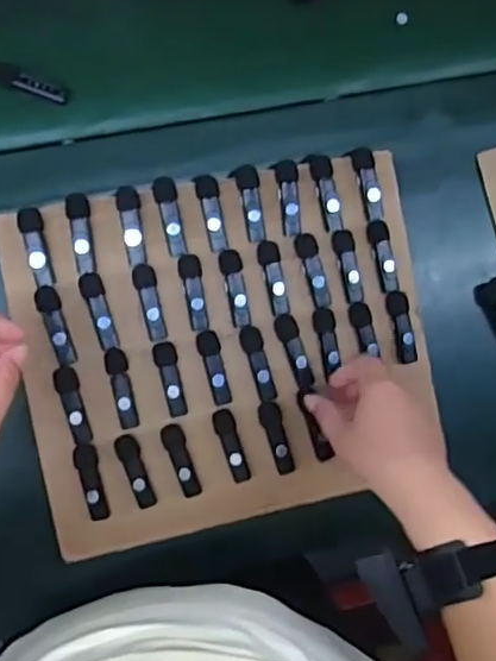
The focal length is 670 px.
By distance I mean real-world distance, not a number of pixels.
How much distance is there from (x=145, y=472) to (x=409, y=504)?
0.226 metres

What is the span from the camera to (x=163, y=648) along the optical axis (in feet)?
1.331

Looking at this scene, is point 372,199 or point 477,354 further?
point 477,354

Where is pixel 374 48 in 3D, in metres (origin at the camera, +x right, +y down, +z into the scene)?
(0.123, -0.275, 0.647)

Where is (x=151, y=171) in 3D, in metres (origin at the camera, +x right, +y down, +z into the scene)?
(-0.086, -0.142, 0.600)

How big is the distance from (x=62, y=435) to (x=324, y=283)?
25.5 centimetres

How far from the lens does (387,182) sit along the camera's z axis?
59.9cm

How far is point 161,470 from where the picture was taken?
57.5 centimetres

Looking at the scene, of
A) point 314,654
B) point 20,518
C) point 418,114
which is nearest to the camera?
point 314,654

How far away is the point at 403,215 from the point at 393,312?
0.089 meters

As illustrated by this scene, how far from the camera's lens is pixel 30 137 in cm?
59.9

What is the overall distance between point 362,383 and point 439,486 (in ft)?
0.310

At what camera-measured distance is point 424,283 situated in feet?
2.047

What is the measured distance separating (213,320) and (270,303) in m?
0.051

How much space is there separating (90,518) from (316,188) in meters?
0.343

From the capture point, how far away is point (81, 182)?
1.999 ft

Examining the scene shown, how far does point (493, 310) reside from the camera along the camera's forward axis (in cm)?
64.2

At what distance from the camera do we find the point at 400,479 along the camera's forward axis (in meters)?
0.472

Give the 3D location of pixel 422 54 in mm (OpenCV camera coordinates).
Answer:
(170, -268, 645)

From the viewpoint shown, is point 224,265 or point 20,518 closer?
point 224,265

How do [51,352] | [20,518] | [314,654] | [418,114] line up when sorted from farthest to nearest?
[20,518], [418,114], [51,352], [314,654]

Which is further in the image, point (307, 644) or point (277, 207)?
point (277, 207)

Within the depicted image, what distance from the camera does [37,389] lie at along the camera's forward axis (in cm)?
56.1
